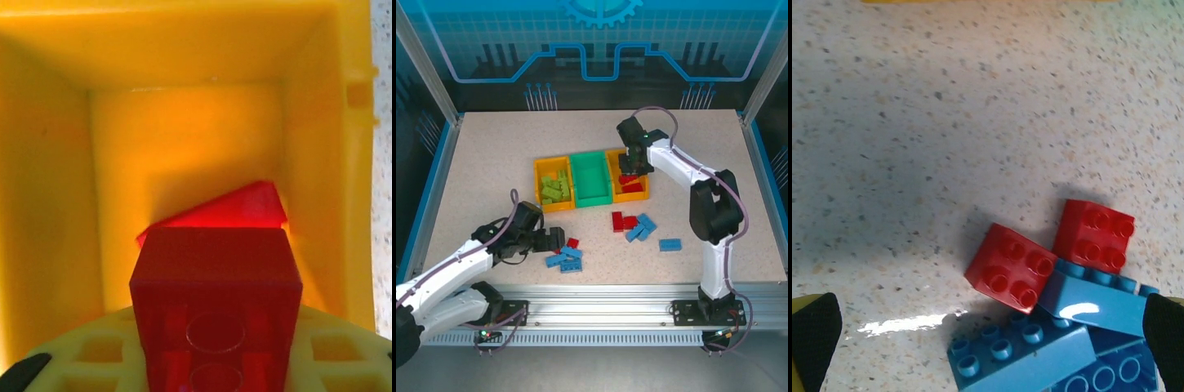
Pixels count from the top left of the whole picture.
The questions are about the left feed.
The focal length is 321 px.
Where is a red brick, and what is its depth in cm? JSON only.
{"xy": [216, 286], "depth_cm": 5.7}
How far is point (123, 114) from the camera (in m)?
0.162
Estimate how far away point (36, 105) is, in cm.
11.3
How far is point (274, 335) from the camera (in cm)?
6.1
